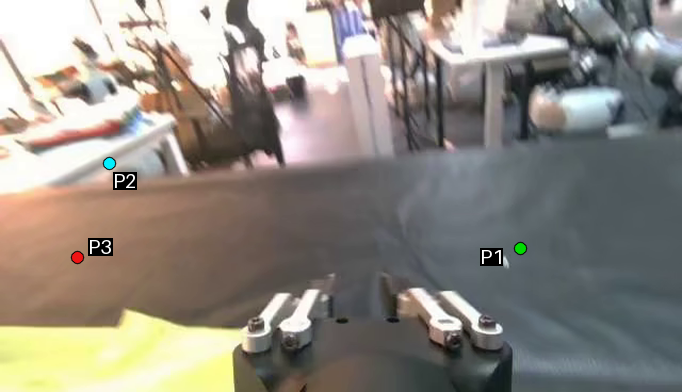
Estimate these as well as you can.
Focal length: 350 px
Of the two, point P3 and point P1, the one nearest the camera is point P1.
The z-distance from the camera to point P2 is 97 cm.
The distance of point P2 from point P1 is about 105 cm.
